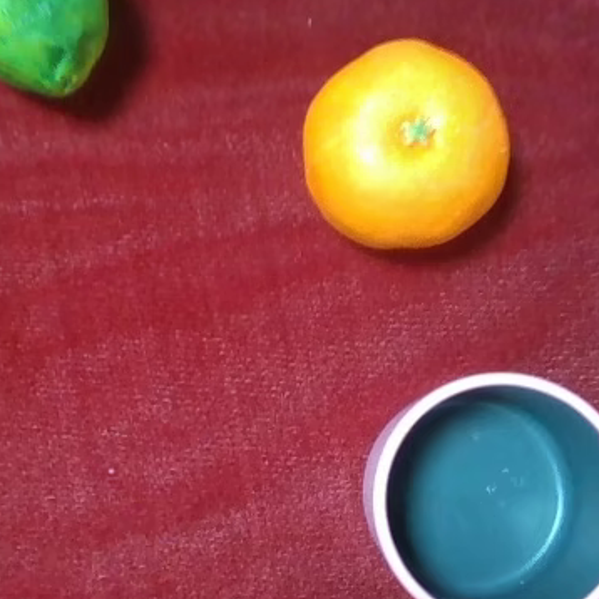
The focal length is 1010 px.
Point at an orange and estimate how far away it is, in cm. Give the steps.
Position in the image: (405, 129)
Endpoints: (317, 204), (493, 91)
Size in the image = √((493 - 317)² + (204 - 91)²) = 209 px
Physical size ≈ 7.2 cm
Distance from the camera = focal length × physical size / size in the image = 1010 × 7.2 / 209 = 34.8 cm
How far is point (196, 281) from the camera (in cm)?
40.3
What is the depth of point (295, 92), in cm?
40.9
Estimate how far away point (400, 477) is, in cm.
39.1
